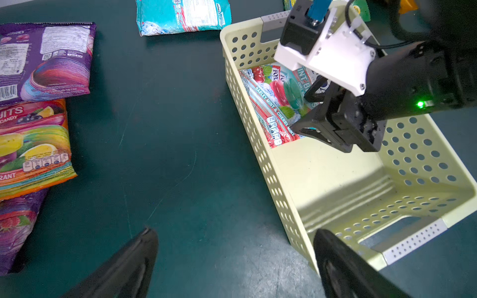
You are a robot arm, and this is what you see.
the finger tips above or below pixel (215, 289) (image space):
above
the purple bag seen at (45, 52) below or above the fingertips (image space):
above
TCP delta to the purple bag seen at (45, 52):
left by 11.3 inches, up by 3.6 inches and forward by 8.7 inches
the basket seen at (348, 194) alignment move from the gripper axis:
right by 6.6 inches and down by 3.4 inches
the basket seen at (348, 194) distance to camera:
9.8 inches
